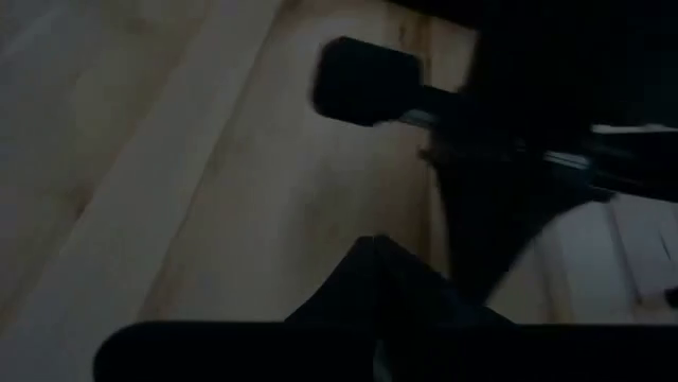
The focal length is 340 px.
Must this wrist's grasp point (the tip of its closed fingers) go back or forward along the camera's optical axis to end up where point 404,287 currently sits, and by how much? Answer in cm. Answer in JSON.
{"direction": "back", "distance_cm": 3.8}

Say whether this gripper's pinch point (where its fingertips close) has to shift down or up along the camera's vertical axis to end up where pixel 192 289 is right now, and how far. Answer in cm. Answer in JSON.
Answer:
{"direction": "down", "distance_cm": 2.6}

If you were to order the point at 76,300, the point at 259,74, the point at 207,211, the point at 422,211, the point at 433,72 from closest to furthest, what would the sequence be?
the point at 76,300
the point at 207,211
the point at 422,211
the point at 259,74
the point at 433,72

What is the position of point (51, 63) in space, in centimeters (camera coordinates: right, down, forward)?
(-17.2, -7.7, 20.3)

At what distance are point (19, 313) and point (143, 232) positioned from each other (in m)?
0.053

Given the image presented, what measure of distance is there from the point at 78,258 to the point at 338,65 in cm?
14.3

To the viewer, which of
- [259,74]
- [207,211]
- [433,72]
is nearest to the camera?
[207,211]

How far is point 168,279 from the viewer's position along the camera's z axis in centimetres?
15.8

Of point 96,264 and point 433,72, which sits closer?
point 96,264

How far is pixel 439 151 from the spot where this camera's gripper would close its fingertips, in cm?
5.7

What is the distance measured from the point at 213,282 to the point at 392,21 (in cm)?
26.1

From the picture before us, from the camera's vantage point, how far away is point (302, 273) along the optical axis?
6.84 inches

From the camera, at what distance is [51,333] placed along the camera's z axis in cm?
13.8

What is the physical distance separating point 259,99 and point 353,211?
3.84 inches

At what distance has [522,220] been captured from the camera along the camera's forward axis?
0.137m

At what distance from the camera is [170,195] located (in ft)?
0.585

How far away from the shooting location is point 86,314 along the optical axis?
5.68 inches

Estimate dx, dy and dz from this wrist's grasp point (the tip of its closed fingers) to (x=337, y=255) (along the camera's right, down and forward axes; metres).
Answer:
(-0.012, 0.015, 0.074)

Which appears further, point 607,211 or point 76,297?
point 607,211

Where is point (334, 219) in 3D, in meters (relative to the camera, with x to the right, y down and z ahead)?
(-0.004, 0.015, 0.193)

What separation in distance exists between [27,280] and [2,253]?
0.058ft

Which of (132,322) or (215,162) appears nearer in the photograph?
(132,322)

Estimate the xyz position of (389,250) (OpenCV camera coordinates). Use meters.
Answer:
(0.013, 0.016, 0.092)

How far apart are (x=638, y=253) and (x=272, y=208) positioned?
0.245 meters

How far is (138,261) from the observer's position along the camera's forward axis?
0.159 m

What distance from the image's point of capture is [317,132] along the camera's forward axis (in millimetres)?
221

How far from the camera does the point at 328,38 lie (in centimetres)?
27.1
